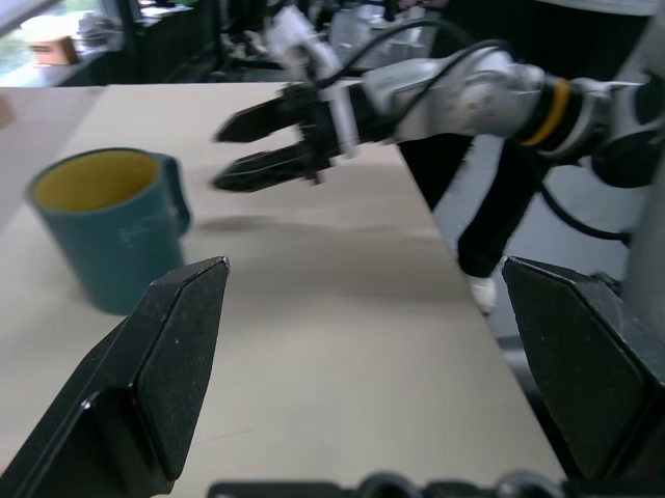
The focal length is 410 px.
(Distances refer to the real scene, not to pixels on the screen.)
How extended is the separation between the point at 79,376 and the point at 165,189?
226mm

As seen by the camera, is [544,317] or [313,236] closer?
[544,317]

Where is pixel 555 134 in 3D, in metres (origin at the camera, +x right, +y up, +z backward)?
(0.182, 0.095, -0.329)

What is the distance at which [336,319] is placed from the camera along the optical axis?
297mm

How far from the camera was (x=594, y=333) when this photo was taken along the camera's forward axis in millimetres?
68

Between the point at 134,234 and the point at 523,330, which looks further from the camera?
the point at 134,234

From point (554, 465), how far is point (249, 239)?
27.1 centimetres

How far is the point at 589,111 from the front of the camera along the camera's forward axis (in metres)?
0.317

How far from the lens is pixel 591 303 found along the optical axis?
71 mm

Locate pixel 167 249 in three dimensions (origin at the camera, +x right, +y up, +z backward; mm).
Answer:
(-113, 0, -280)

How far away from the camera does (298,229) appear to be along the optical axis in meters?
0.370

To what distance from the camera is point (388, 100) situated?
30.6 centimetres

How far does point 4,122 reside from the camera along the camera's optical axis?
20.40 inches

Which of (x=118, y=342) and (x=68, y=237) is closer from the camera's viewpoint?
(x=118, y=342)

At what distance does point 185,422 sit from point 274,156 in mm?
272

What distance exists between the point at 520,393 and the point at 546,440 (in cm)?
3.0

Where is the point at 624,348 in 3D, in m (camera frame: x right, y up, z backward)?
(0.045, -0.015, -0.062)

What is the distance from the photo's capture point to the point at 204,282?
8.7 centimetres

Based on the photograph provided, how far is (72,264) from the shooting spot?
0.871 feet

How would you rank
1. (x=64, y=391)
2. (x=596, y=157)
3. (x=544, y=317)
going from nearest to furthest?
(x=64, y=391) → (x=544, y=317) → (x=596, y=157)

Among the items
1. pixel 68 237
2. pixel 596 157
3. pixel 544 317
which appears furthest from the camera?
pixel 596 157

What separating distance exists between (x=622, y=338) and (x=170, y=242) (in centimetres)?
26.9

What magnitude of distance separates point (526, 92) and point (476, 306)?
0.548ft
